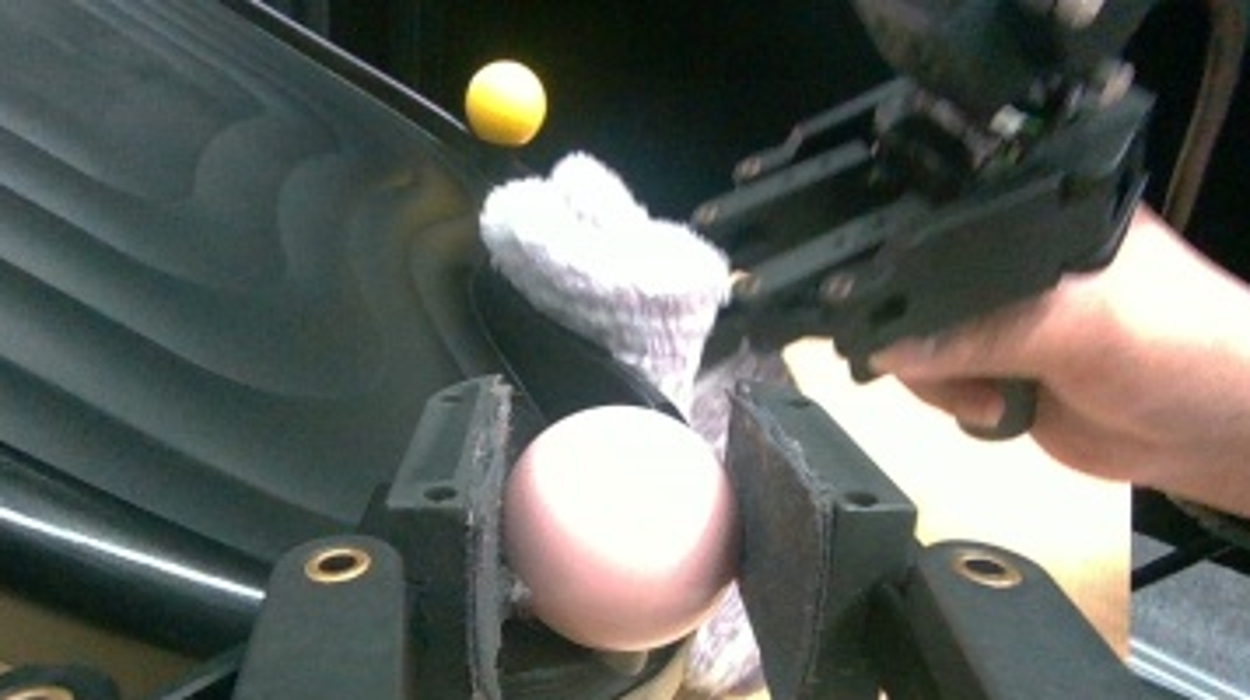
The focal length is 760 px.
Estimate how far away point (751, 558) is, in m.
0.094
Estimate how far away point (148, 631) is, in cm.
8.7
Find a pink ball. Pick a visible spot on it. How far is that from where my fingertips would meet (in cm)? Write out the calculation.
Where the fingertips would meet: pixel (611, 471), depth ≈ 11.4 cm
Pink ball: pixel (621, 502), depth ≈ 9.3 cm
Forward = object depth - fingertip depth = 9.3 - 11.4 = -2.1 cm
Right of the fingertips ≈ 0.0 cm
Down from the fingertips ≈ 0.2 cm
Straight-line distance = sqrt(forward^2 + right^2 + down^2) = sqrt((-2.1)^2 + 0.0^2 + 0.2^2) = 2.1 cm
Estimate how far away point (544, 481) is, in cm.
9.6
